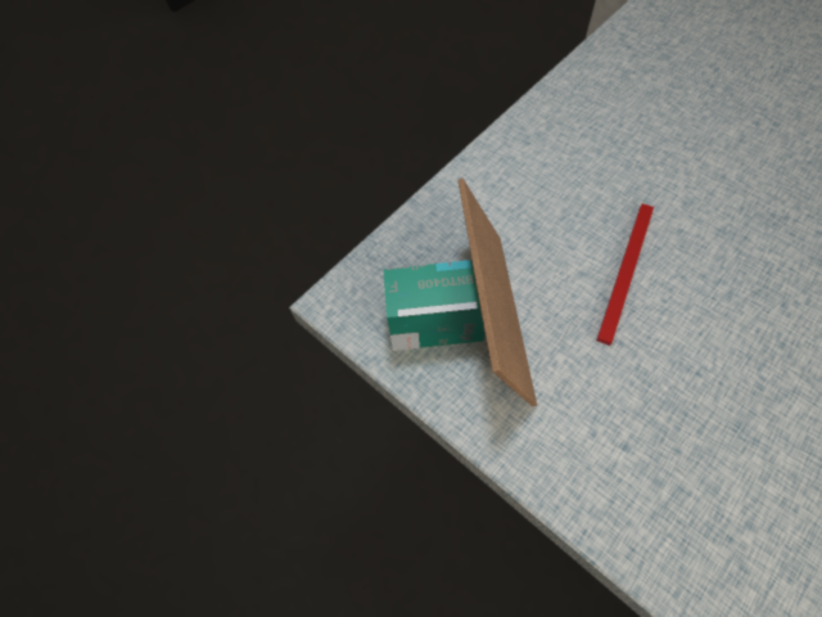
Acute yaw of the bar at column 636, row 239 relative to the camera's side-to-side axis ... 65 deg
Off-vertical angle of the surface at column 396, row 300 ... 90 deg
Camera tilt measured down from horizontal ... 61 deg
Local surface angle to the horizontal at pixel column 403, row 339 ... 90 deg
